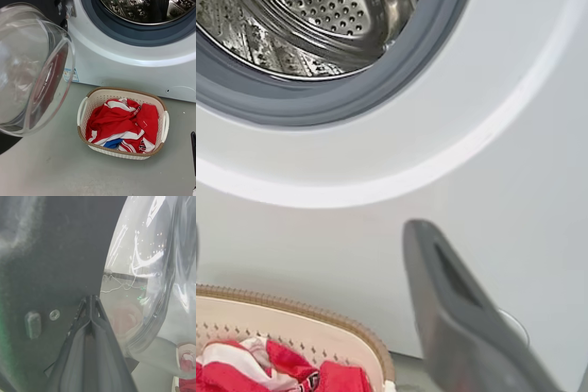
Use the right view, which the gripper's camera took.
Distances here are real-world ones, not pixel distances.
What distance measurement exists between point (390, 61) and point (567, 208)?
0.606 ft

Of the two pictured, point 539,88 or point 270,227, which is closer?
point 539,88

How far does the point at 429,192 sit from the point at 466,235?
5.5cm

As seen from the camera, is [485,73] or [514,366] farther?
[485,73]

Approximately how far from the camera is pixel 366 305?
583 millimetres

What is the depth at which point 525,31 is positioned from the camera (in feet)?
1.29

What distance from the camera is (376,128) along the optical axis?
0.47 metres

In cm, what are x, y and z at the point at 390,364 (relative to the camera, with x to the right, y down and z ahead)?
(-0.3, 14.8, 46.7)

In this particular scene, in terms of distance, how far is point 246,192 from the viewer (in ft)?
1.73

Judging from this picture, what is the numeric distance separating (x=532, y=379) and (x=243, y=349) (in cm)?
51.1

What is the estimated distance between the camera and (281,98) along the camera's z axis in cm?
47.9

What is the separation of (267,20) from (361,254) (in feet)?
1.54

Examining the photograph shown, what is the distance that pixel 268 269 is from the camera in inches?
23.16

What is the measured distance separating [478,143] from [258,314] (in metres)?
0.28

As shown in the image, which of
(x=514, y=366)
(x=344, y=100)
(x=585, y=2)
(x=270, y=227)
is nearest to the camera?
(x=514, y=366)

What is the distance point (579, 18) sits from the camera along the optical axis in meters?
0.36

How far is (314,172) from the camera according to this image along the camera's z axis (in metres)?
0.51

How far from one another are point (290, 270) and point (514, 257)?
237 millimetres

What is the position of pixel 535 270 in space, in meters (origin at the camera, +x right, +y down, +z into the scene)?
(0.125, 0.066, 0.498)

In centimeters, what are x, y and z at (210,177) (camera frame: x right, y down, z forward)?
(-19.2, -2.1, 53.1)

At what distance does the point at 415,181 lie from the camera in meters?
0.47

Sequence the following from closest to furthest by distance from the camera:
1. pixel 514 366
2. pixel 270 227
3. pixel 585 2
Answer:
pixel 514 366
pixel 585 2
pixel 270 227

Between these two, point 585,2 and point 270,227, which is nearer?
point 585,2
